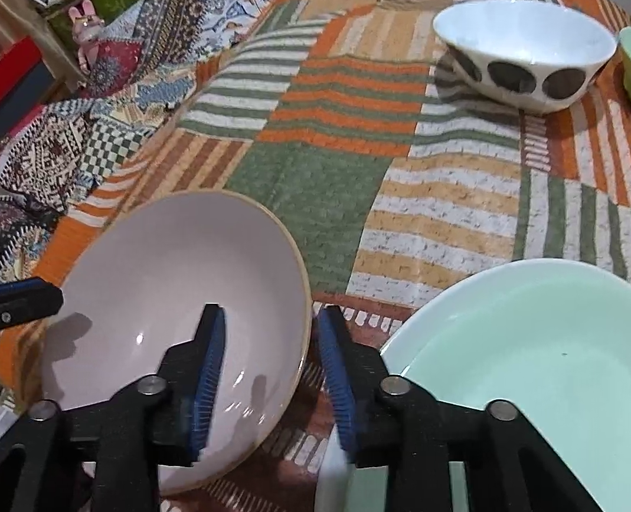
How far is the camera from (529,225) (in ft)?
0.572

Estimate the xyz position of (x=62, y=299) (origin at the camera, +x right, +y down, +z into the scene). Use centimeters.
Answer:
(-13.8, 2.7, 16.5)

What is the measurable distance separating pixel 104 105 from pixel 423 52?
0.559m

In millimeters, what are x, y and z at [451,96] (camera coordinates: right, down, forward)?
(107, -118, 245)

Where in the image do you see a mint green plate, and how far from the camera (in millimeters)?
(551,381), 139 millimeters

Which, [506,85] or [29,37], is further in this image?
[29,37]

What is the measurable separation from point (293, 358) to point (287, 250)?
0.048m

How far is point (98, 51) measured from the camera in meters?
0.710

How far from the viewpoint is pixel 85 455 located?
0.199ft

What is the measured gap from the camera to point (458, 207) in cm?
19.0

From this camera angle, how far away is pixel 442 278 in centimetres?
17.7

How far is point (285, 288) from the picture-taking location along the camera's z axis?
16.1 centimetres

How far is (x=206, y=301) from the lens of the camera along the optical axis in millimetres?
189

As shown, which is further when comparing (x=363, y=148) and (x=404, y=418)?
(x=363, y=148)

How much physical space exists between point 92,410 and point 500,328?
15.6 centimetres

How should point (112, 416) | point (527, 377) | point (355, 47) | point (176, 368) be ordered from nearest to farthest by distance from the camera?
point (112, 416) → point (176, 368) → point (527, 377) → point (355, 47)

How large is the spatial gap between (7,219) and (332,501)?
0.645 metres

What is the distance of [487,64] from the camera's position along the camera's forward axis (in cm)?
18.7
